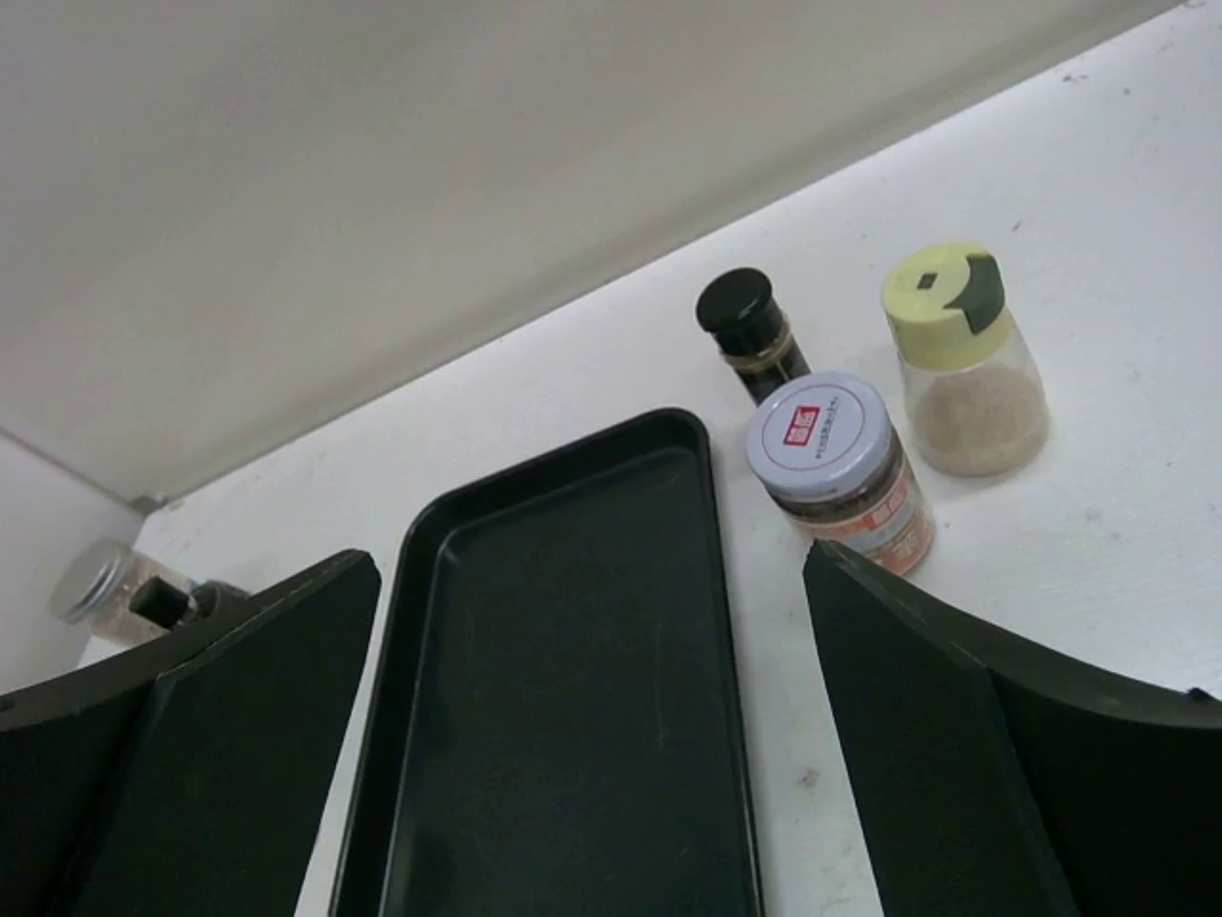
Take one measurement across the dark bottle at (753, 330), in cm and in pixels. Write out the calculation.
True size ≈ 3.5 cm
Endpoints: (721, 351), (781, 313)
Size in the image = √((781 - 721)² + (351 - 313)²) = 71 px
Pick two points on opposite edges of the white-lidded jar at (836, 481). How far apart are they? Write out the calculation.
True size ≈ 5.5 cm
Endpoints: (780, 506), (903, 453)
Size in the image = √((903 - 780)² + (506 - 453)²) = 134 px
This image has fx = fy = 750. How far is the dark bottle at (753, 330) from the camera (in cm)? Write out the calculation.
Distance from the camera = focal length × true size / size in the image = 750 × 3.5 / 71 = 37.0 cm
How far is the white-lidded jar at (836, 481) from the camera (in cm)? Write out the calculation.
Distance from the camera = focal length × true size / size in the image = 750 × 5.5 / 134 = 30.8 cm
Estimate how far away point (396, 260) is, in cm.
66.2
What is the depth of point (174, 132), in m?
0.562
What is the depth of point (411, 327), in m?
0.725
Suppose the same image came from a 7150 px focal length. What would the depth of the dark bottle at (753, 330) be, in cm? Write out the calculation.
Distance from the camera = focal length × true size / size in the image = 7150 × 3.5 / 71 = 352.5 cm
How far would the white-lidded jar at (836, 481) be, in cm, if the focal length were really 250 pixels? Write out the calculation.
Distance from the camera = focal length × true size / size in the image = 250 × 5.5 / 134 = 10.3 cm
